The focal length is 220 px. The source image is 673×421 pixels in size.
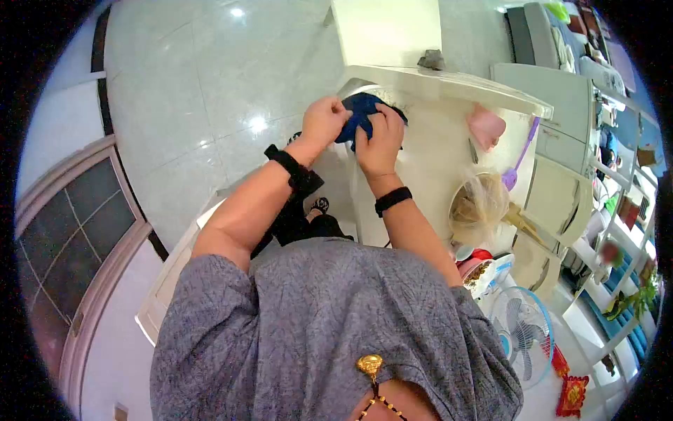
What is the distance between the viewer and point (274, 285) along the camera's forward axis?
0.719ft

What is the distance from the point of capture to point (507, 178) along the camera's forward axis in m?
0.52

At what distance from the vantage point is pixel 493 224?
1.534ft

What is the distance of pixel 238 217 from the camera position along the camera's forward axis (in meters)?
0.27

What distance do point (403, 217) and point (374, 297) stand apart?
0.595ft

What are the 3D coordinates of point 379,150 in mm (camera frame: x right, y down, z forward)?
(65, -134, 368)

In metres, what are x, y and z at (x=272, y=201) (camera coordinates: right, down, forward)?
(-0.104, -0.035, 0.305)

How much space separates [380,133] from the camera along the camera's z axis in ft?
1.18

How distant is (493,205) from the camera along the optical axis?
0.44 metres

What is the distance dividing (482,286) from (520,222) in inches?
12.46

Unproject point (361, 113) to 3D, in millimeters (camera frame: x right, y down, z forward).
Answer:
(34, -213, 371)

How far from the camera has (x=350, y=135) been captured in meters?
0.39

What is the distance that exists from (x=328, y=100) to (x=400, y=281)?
0.32 meters

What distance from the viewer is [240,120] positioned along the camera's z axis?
941mm

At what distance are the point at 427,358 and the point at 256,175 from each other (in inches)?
12.40

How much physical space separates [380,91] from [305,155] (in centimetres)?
21.3

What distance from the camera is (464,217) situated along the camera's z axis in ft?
1.59

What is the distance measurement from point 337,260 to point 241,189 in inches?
6.63

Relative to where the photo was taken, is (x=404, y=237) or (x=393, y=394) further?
(x=404, y=237)
